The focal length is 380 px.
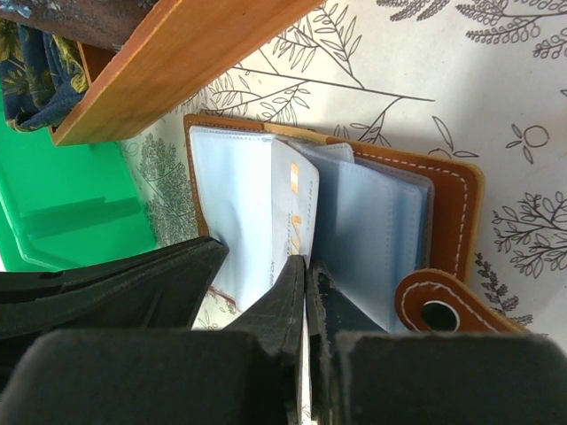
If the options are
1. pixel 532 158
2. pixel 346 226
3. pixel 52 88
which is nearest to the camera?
pixel 532 158

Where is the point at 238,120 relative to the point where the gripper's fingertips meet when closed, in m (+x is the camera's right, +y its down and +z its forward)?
(-0.030, -0.063, 0.033)

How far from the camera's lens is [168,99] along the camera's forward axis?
206 millimetres

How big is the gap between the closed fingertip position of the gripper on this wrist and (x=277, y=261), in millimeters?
27

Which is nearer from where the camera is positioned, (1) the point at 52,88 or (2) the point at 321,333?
(2) the point at 321,333

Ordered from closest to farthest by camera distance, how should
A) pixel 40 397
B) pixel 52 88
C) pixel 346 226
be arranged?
pixel 40 397
pixel 346 226
pixel 52 88

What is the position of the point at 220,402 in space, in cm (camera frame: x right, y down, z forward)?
(-0.5, 1.5, 3.0)

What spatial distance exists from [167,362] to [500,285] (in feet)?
0.356

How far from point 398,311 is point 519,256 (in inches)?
1.50

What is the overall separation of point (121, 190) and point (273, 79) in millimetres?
172

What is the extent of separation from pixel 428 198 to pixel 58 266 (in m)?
0.223

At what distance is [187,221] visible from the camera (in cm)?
24.5

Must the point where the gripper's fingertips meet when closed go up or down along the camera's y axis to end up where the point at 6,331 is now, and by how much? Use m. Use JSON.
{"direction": "down", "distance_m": 0.025}

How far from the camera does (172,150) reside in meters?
0.238

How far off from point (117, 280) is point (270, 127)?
100 mm

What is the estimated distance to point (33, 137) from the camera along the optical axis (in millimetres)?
263

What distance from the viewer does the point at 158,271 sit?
0.622 feet

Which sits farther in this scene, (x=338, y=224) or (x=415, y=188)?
(x=338, y=224)

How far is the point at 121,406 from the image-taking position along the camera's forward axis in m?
0.031

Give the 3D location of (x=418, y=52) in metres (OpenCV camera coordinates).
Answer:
(0.041, -0.048, 0.113)

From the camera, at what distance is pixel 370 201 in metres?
0.117

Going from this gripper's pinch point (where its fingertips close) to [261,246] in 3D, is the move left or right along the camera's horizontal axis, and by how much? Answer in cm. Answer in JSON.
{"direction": "left", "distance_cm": 2.0}

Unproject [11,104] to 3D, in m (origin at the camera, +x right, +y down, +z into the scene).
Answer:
(-0.155, -0.061, 0.228)

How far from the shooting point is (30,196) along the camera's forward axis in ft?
0.798

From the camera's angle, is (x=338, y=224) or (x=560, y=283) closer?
(x=560, y=283)

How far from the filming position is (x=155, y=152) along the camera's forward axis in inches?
10.04

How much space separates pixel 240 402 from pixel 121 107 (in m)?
0.200
